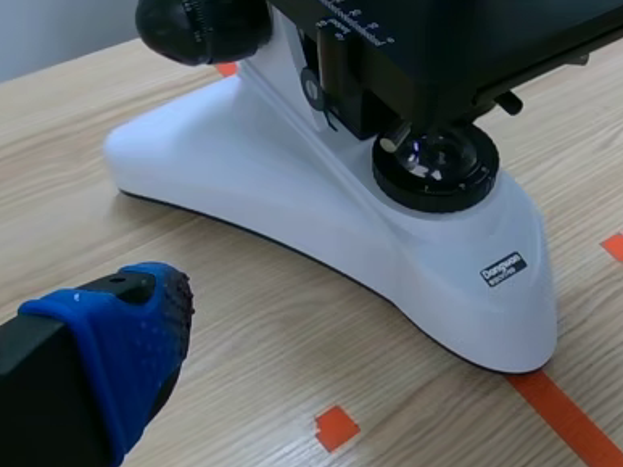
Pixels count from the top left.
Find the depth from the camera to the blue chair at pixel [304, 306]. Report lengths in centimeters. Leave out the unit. not found
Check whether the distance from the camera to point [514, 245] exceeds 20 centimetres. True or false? true
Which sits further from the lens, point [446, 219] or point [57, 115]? point [57, 115]
